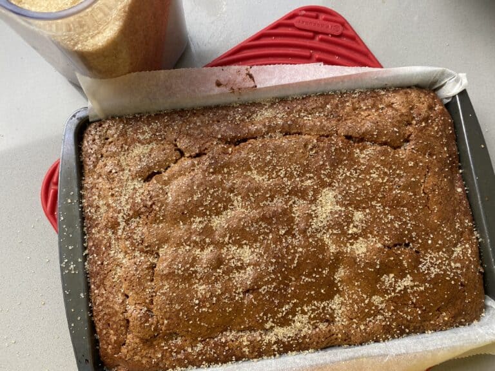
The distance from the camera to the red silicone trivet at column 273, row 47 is 17.7 inches.
